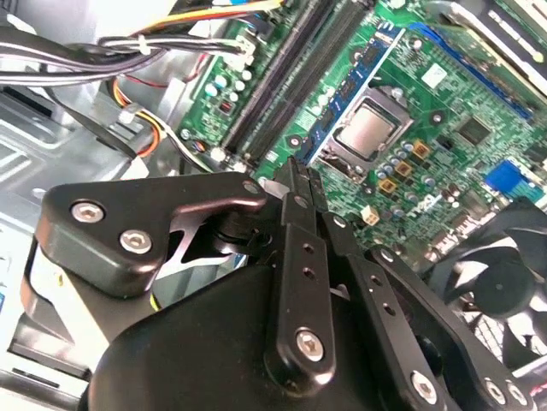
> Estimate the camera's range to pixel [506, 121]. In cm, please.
~24.5 centimeters.
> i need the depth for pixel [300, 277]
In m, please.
~0.082 meters.
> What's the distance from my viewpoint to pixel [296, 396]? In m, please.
~0.062 meters.
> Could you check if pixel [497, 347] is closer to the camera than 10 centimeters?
No.
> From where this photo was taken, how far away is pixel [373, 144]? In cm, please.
~25.5 centimeters.
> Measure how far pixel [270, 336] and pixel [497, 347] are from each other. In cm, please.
~18.9 centimeters.
